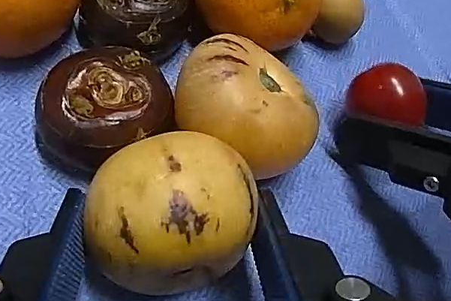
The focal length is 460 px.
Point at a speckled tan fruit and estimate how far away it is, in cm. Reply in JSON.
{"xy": [170, 204], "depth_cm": 9.2}
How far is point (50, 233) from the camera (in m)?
0.096
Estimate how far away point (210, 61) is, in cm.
12.9
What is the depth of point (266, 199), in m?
0.111
